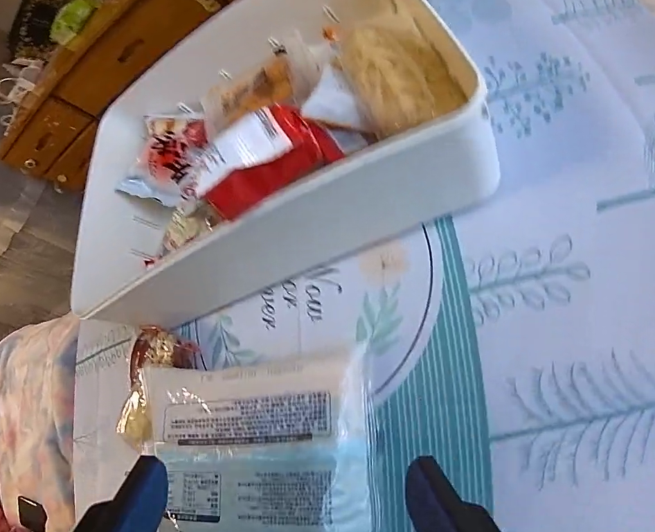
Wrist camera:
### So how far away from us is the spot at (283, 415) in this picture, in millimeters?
~217 mm

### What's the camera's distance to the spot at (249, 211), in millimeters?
~204 mm

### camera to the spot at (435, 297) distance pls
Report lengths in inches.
~9.2 in

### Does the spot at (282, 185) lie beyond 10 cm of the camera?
yes

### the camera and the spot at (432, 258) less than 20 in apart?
yes

